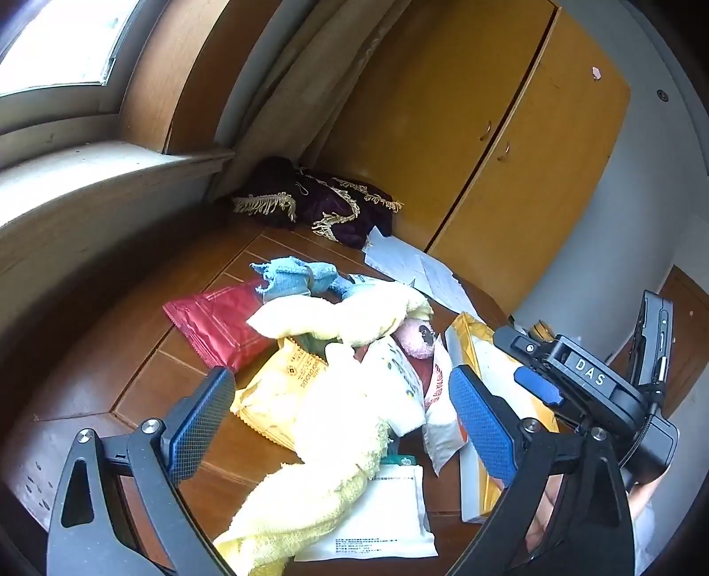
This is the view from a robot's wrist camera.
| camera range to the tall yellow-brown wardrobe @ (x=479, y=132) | 0.587m. |
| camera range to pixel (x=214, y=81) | 0.217m. |
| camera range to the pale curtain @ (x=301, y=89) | 0.340m. |
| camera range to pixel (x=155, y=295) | 0.216m. |
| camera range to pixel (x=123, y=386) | 0.141m. |
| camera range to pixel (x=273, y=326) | 0.214m. |
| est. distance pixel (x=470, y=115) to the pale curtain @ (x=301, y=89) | 0.496m. |
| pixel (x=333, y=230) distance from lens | 0.501m. |
